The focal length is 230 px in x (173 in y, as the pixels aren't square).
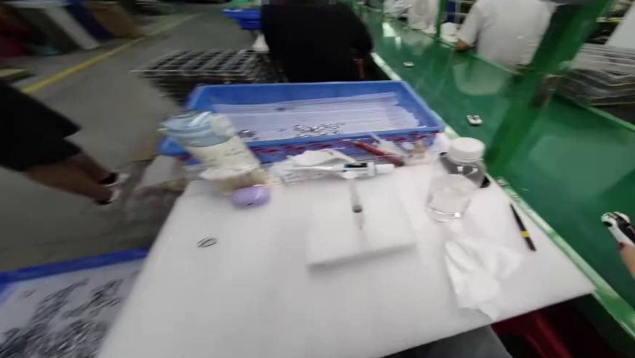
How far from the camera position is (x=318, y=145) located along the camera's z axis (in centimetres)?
53.7

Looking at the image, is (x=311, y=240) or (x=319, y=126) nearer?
(x=311, y=240)

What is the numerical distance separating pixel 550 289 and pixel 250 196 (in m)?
0.515

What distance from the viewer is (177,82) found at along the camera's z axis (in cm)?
133.9

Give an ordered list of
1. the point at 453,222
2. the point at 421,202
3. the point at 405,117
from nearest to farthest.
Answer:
the point at 453,222, the point at 421,202, the point at 405,117

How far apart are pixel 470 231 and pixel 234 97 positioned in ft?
2.575

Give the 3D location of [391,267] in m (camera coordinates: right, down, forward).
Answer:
(0.090, 0.154, 0.286)

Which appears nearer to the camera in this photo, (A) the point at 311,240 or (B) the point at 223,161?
(A) the point at 311,240

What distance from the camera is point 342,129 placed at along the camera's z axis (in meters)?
0.657

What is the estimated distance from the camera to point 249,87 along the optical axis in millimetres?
823

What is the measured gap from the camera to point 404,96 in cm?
70.4

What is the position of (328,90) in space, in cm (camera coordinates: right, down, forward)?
(4.2, -35.2, 79.2)

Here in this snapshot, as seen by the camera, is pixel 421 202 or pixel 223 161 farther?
pixel 223 161

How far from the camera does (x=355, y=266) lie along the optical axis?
0.302 metres

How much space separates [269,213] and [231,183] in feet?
0.316

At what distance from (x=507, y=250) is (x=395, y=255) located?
174 mm

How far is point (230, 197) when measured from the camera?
0.510m

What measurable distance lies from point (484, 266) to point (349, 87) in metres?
0.765

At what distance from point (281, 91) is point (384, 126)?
13.57 inches

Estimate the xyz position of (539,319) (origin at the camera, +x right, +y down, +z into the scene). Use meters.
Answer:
(0.472, 0.421, 0.350)

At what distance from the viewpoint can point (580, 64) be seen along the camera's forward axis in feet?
1.892

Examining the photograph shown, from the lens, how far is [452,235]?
1.003 ft

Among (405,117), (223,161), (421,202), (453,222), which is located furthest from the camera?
(405,117)
